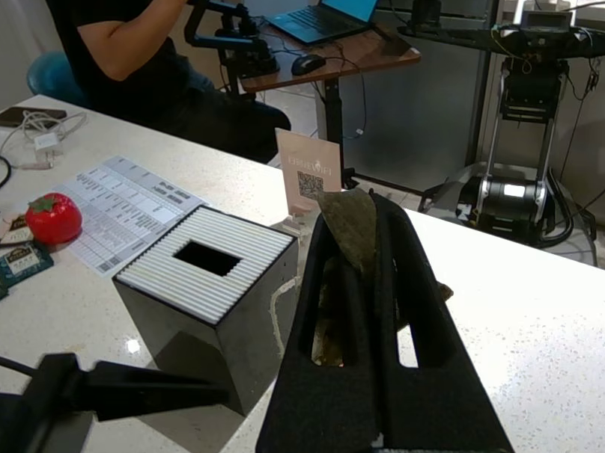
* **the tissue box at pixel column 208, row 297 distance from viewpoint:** 448 millimetres.
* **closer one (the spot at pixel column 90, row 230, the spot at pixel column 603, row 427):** The spot at pixel column 603, row 427.
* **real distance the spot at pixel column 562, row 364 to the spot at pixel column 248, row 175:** 593 millimetres.
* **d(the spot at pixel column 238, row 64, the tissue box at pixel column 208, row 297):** 1119 millimetres.
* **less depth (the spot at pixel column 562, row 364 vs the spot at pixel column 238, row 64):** The spot at pixel column 562, row 364.
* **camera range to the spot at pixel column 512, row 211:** 1399 millimetres.
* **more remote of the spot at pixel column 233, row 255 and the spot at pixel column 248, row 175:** The spot at pixel column 248, row 175.
